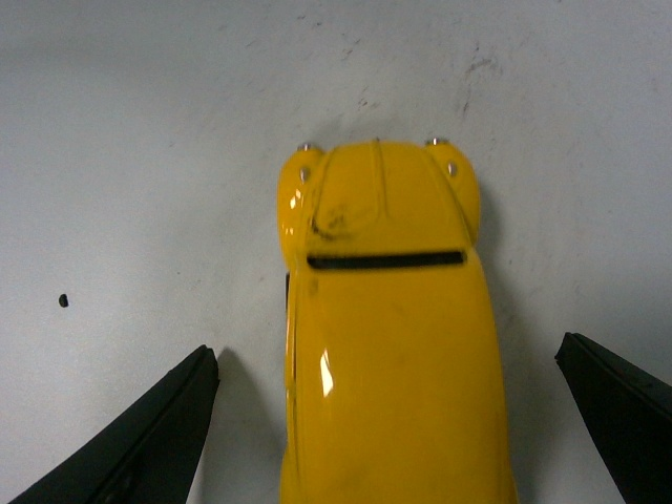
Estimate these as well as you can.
[request] Estimate depth: the yellow beetle toy @ 391,348. Use cm. Tell me briefly.
[reply] Around 7.7 cm.
[request] Sideways, where's the yellow beetle toy @ 391,348 compared to the fingertips? Use cm. Tell me briefly.
[reply] 0.2 cm to the right, roughly.
[request] vertical offset, wrist-cam image, gripper line to the yellow beetle toy @ 391,348
Use cm. Tell me briefly.
[reply] Nudge it 1.6 cm up.
